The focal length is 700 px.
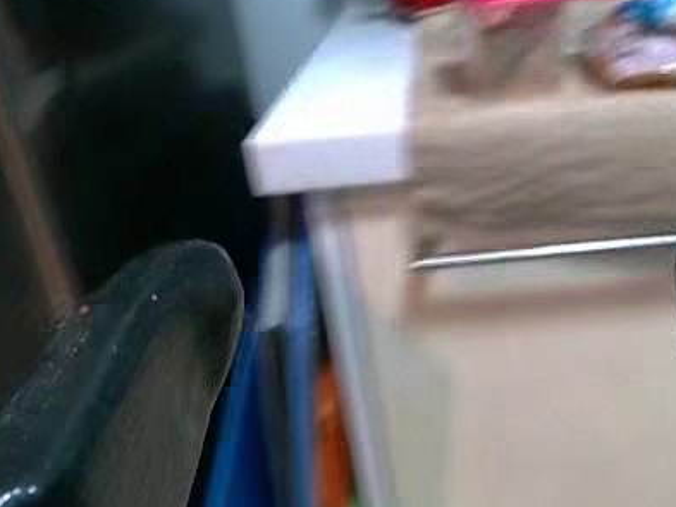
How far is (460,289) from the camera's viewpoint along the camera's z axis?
18.88 inches

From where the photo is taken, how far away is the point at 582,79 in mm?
417

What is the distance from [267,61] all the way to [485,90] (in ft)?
1.941

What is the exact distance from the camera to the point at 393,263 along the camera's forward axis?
1.553 feet

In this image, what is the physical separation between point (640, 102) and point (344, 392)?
0.296 m

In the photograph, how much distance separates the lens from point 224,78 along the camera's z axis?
0.838m

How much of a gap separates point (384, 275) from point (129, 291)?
40.3cm

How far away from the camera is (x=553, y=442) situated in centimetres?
54.2

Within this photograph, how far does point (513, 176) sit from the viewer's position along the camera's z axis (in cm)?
41.5

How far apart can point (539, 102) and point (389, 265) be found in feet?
0.484

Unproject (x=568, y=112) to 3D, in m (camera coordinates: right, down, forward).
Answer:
(0.135, -0.083, 0.395)

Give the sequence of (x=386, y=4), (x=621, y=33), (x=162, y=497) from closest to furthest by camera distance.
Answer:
(x=162, y=497)
(x=621, y=33)
(x=386, y=4)

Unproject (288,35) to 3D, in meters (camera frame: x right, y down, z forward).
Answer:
(-0.070, -0.301, 0.947)

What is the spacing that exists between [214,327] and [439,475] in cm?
51.4

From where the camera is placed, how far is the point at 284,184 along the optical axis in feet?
1.447

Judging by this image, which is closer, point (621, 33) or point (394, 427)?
point (621, 33)

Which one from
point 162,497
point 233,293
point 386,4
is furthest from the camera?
point 386,4

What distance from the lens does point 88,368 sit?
68 mm

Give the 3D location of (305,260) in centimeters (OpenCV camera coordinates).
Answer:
(-2.1, 0.4, 45.7)

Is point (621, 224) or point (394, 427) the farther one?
point (394, 427)

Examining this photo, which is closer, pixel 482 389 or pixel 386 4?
pixel 482 389

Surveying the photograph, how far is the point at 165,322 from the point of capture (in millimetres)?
78

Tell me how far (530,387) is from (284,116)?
0.267 m
